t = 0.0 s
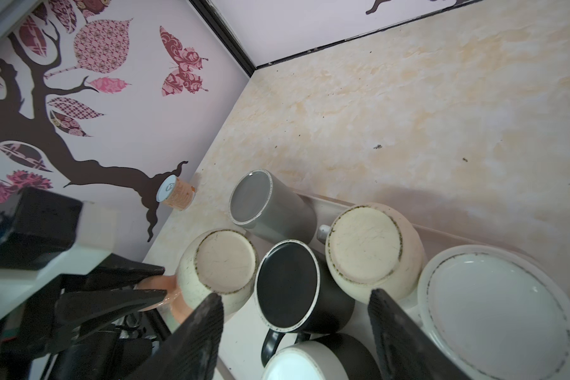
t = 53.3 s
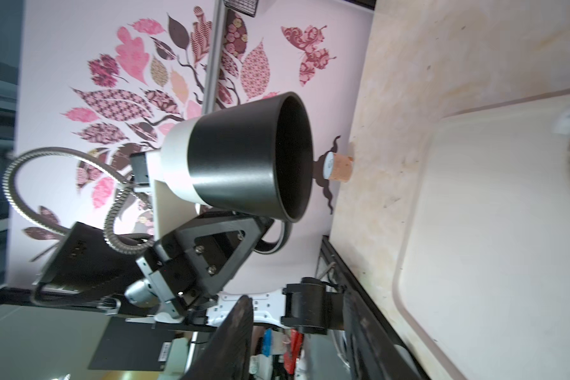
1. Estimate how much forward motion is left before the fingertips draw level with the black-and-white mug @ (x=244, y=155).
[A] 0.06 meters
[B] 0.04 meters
[A] 0.06 meters
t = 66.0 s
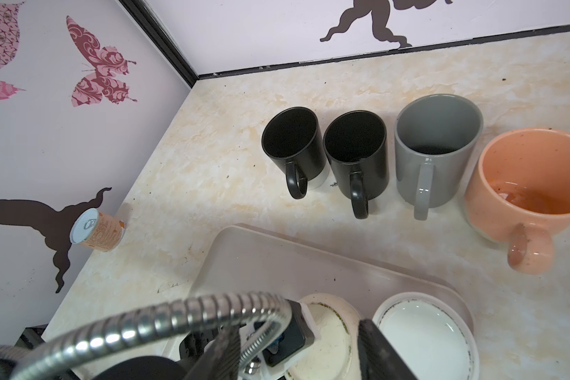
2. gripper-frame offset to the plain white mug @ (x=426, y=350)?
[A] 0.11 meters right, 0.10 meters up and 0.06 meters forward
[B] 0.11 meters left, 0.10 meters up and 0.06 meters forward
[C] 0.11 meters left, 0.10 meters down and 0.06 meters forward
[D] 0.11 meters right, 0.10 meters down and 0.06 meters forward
[D] 0.11 meters right, 0.10 meters down and 0.06 meters forward
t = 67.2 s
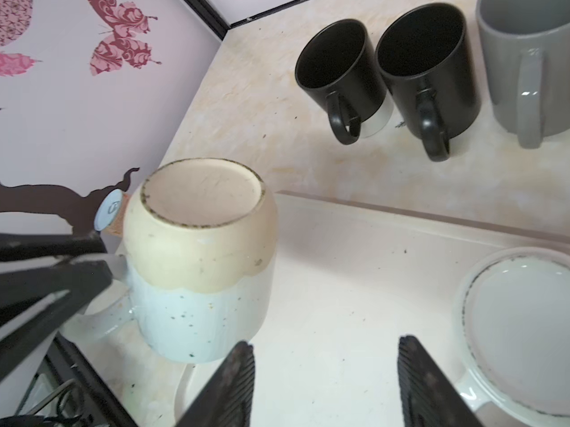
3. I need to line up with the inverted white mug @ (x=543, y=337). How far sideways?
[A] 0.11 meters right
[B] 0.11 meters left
[A] 0.11 meters right
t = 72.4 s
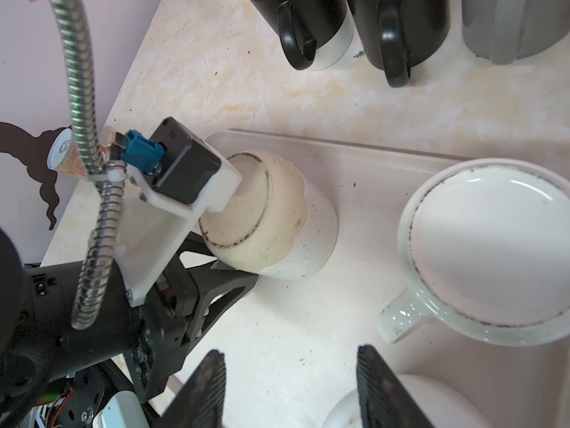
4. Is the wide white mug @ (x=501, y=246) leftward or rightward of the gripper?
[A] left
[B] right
[B] right
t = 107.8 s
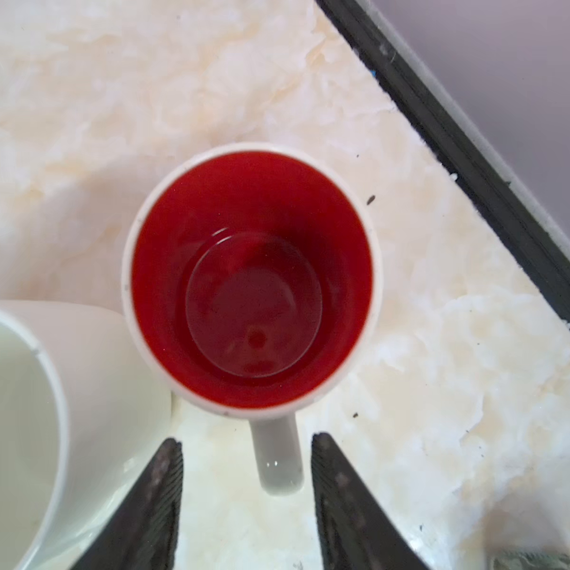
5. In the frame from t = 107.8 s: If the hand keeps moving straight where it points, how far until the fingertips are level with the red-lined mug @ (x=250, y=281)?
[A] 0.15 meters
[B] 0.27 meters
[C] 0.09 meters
[C] 0.09 meters
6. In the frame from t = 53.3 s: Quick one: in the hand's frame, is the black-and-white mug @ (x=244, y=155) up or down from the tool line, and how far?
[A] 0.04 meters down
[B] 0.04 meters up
[B] 0.04 meters up
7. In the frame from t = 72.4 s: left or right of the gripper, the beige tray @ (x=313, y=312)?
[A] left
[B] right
[B] right
